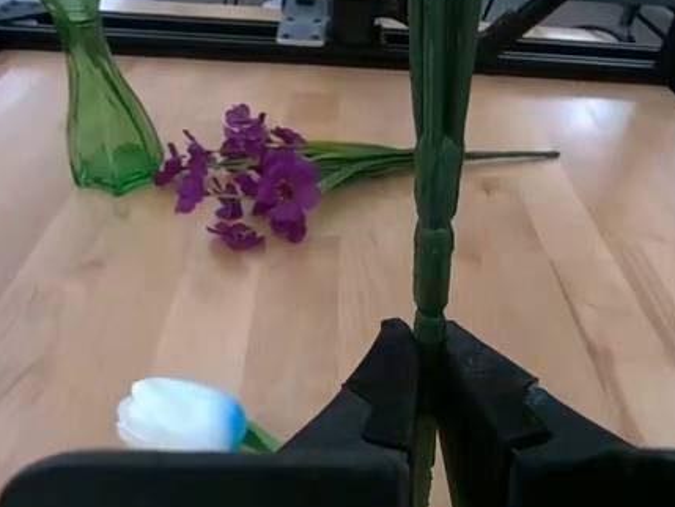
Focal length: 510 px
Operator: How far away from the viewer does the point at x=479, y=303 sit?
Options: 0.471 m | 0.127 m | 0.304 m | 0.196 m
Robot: 0.304 m
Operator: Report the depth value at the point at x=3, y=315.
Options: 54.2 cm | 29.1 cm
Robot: 29.1 cm
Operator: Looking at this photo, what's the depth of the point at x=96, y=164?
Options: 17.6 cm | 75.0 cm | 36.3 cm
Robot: 36.3 cm
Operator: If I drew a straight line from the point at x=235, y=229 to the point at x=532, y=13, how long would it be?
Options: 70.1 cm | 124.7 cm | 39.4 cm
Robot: 39.4 cm
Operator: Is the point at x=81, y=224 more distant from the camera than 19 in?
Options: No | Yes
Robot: No
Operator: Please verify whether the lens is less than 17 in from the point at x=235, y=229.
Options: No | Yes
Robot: Yes
